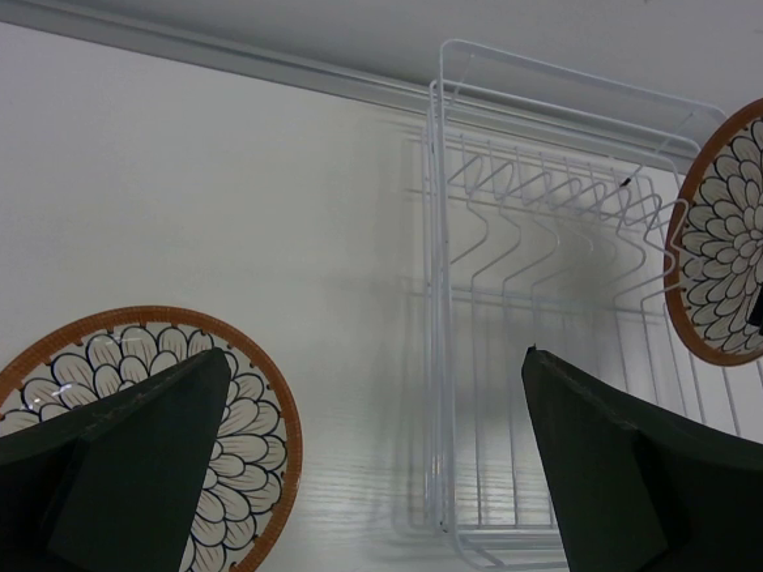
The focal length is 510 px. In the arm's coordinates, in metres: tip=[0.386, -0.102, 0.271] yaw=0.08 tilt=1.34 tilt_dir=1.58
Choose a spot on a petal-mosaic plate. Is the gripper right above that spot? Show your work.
Petal-mosaic plate: pixel (241, 415)
Going straight down, the gripper lands at: (286, 469)
Gap right in the image ~ -0.034 m
Gap up in the image ~ 0.039 m
Image right, in the arm's axes = (cos(yaw), sin(yaw)) = (cos(0.08), sin(0.08)) = (0.997, 0.080)
Image up, in the arm's axes = (-sin(yaw), cos(yaw)) = (-0.080, 0.997)
Move = gap right * image right + gap up * image up = -0.034 * (0.997, 0.080) + 0.039 * (-0.080, 0.997) = (-0.037, 0.036) m
Goal = tip + move = (0.386, -0.102) + (-0.037, 0.036) = (0.349, -0.066) m
Distance to move = sqrt((-0.037)**2 + 0.036**2) = 0.052 m
Lined up (within 0.02 m)? 0.052 >= 0.02, so no
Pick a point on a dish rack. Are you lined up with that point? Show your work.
Dish rack: pixel (535, 311)
Going straight down, the gripper lands at: (286, 469)
Gap right in the image ~ 0.224 m
Gap up in the image ~ 0.155 m
Image right, in the arm's axes = (cos(yaw), sin(yaw)) = (cos(0.08), sin(0.08)) = (0.997, 0.080)
Image up, in the arm's axes = (-sin(yaw), cos(yaw)) = (-0.080, 0.997)
Move = gap right * image right + gap up * image up = 0.224 * (0.997, 0.080) + 0.155 * (-0.080, 0.997) = (0.211, 0.172) m
Goal = tip + move = (0.386, -0.102) + (0.211, 0.172) = (0.597, 0.070) m
Distance to move = sqrt(0.211**2 + 0.172**2) = 0.272 m
Lined up (within 0.02 m)? 0.272 >= 0.02, so no
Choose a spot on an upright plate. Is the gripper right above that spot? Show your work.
Upright plate: pixel (730, 233)
Going straight down, the gripper lands at: (286, 469)
Gap right in the image ~ 0.311 m
Gap up in the image ~ 0.168 m
Image right, in the arm's axes = (cos(yaw), sin(yaw)) = (cos(0.08), sin(0.08)) = (0.997, 0.080)
Image up, in the arm's axes = (-sin(yaw), cos(yaw)) = (-0.080, 0.997)
Move = gap right * image right + gap up * image up = 0.311 * (0.997, 0.080) + 0.168 * (-0.080, 0.997) = (0.297, 0.192) m
Goal = tip + move = (0.386, -0.102) + (0.297, 0.192) = (0.683, 0.090) m
Distance to move = sqrt(0.297**2 + 0.192**2) = 0.354 m
Lined up (within 0.02 m)? 0.354 >= 0.02, so no
